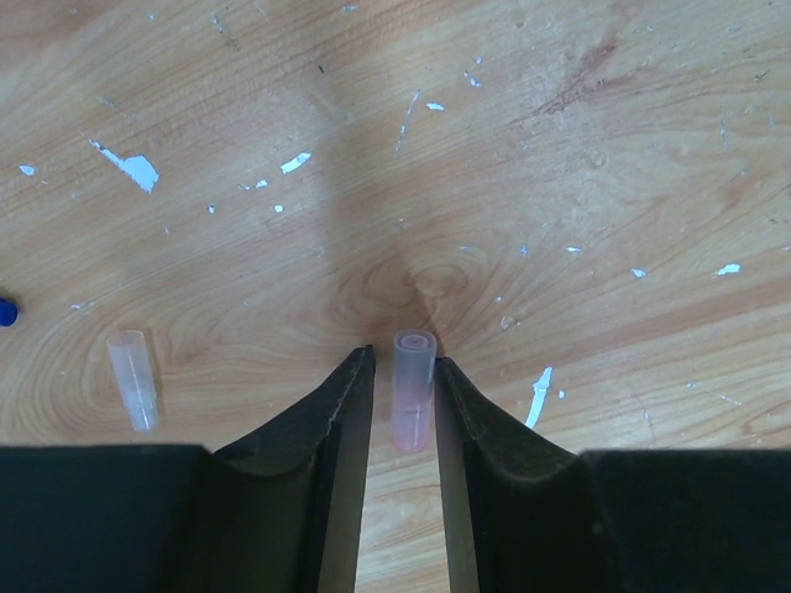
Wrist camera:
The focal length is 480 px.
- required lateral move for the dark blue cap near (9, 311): left
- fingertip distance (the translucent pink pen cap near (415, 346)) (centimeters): 0.8
